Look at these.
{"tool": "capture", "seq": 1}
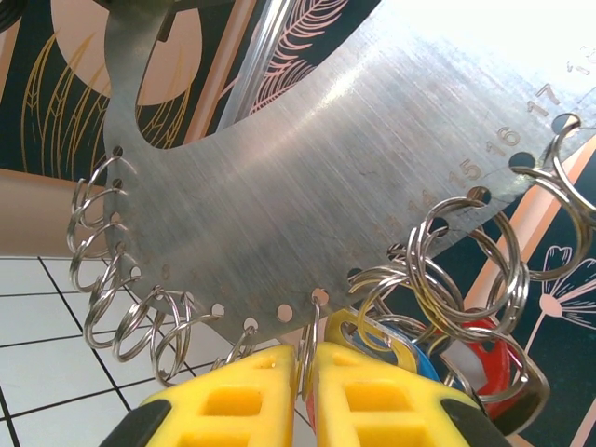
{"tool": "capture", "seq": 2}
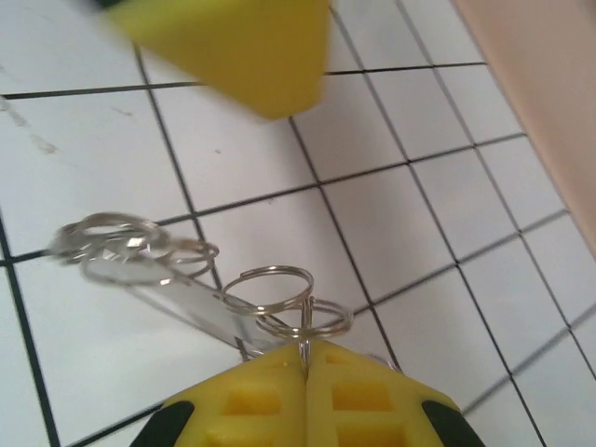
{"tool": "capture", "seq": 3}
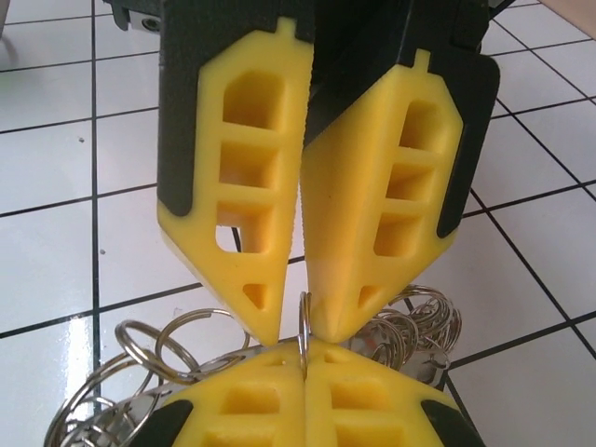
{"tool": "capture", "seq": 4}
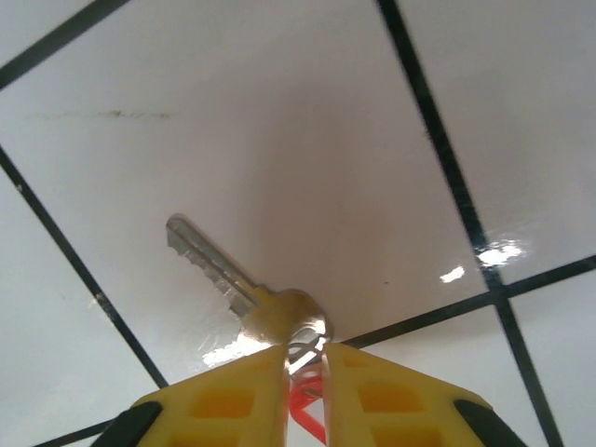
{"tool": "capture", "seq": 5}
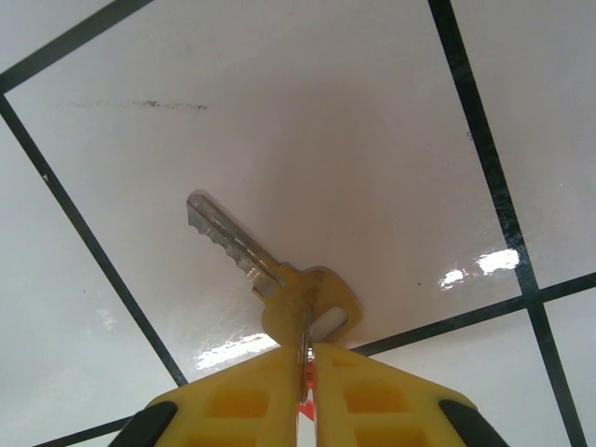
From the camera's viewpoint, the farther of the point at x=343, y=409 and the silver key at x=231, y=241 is the silver key at x=231, y=241.
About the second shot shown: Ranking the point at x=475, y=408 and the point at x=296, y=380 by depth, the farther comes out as the point at x=475, y=408.
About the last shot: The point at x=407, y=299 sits 9 cm from the camera.
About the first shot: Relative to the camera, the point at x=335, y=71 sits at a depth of 8 cm.
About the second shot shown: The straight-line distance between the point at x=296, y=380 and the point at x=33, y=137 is 23 cm.
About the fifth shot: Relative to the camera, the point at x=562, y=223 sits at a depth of 8 cm.
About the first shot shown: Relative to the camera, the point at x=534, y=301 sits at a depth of 47 cm.
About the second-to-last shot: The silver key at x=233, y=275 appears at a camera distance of 10 cm.
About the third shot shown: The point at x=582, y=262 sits 27 cm from the camera.
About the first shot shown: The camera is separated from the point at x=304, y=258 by 9 cm.
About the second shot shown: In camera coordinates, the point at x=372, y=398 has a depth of 7 cm.
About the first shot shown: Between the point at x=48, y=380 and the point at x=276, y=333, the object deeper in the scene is the point at x=48, y=380.
